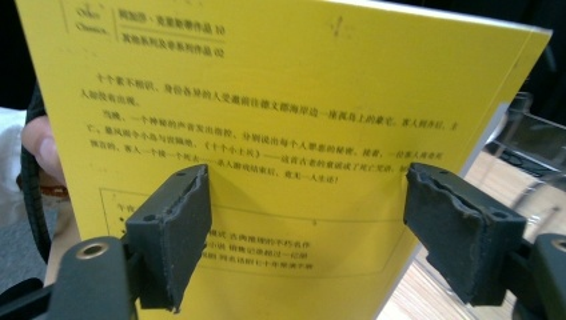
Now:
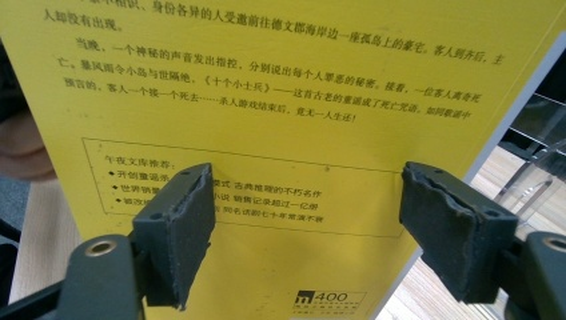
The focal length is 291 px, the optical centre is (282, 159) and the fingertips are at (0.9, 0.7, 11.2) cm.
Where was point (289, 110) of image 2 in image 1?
[277, 172]
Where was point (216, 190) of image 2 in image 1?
[213, 238]
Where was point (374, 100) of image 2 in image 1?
[353, 164]
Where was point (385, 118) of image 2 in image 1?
[364, 178]
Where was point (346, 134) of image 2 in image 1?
[330, 193]
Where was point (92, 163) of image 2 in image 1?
[106, 210]
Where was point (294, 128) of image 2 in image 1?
[282, 189]
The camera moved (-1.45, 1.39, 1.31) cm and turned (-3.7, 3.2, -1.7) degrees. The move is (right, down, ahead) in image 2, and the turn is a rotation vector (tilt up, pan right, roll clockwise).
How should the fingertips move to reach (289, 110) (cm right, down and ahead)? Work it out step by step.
In image 1: (277, 172)
Lens distortion: small
With the camera's turn undone = (277, 172) rotated by (3.7, -3.2, 1.7) degrees = (261, 153)
Parallax in y = 153 - 110 = 43 px
Pixels from centre = 153 - 159 = -6 px
Depth = (focal length × move down - pixels from centre × move ahead) / parallax = (291 × 1.39 - (-6) × 1.31) / 43 = (404.49 - (-7.86)) / 43 = 412.35 / 43 = 9.6 cm
Right of the camera = (x - centre x) × depth / focal length = (289 - 282) × 9.6 / 291 = 0.2 cm
Down from the camera = (y - centre y) × depth / focal length = (110 - 159) × 9.6 / 291 = -1.6 cm
From the fingertips = (right, down, depth) - fingertips = (0.2, -1.6, 9.6) - (0.9, 0.7, 11.2) = (-0.7, -2.3, -1.6) cm
Between the fingers? no
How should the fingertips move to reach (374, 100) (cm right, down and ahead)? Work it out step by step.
In image 1: (353, 164)
Lens distortion: small
With the camera's turn undone = (353, 164) rotated by (3.7, -3.2, 1.7) degrees = (336, 147)
Parallax in y = 147 - 100 = 47 px
Pixels from centre = 147 - 159 = -12 px
Depth = (focal length × move down - pixels from centre × move ahead) / parallax = (291 × 1.39 - (-12) × 1.31) / 47 = (404.49 - (-15.72)) / 47 = 420.21 / 47 = 8.9 cm
Right of the camera = (x - centre x) × depth / focal length = (374 - 282) × 8.9 / 291 = 2.8 cm
Down from the camera = (y - centre y) × depth / focal length = (100 - 159) × 8.9 / 291 = -1.8 cm
From the fingertips = (right, down, depth) - fingertips = (2.8, -1.8, 8.9) - (0.9, 0.7, 11.2) = (1.9, -2.5, -2.3) cm
Between the fingers? no
